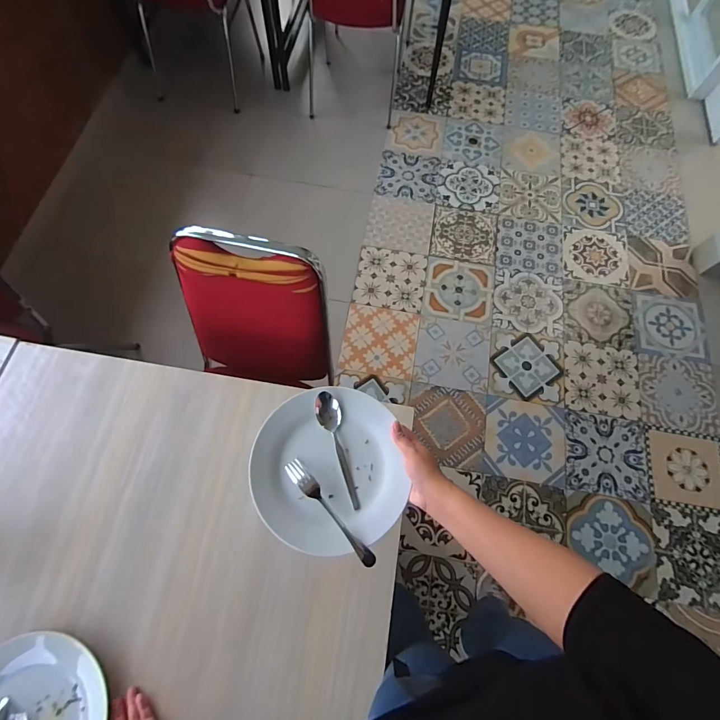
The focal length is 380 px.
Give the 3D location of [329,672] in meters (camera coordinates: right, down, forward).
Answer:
(-0.047, 0.485, 0.597)

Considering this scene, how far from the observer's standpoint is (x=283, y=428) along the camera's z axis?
1.848 ft

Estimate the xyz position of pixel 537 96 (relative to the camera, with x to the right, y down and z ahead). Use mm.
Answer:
(1000, -1484, 2160)

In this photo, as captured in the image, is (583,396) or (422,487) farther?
(583,396)

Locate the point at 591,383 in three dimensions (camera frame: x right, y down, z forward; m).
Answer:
(0.930, 0.093, 1.543)

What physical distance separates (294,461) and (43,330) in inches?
39.22

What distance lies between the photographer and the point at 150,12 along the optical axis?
1792mm

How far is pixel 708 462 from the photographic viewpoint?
4.681 ft

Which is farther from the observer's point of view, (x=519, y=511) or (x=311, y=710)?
(x=519, y=511)

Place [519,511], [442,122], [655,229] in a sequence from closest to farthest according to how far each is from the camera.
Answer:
[519,511]
[655,229]
[442,122]

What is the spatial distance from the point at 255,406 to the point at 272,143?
1781 mm

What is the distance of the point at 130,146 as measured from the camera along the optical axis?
188.2 centimetres

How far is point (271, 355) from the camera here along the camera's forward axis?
1.002 metres

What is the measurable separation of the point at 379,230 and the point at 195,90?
1.229 meters

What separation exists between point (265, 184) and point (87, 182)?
0.806m

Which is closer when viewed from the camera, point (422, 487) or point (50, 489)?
point (422, 487)

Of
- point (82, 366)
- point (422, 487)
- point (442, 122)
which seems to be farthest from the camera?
point (442, 122)

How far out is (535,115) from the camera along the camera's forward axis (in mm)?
2095

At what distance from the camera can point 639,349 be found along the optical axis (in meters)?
1.598

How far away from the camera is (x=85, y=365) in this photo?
772 mm

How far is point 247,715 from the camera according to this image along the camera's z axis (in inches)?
22.77

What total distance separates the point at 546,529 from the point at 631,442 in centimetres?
48.7

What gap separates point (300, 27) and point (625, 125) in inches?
73.57
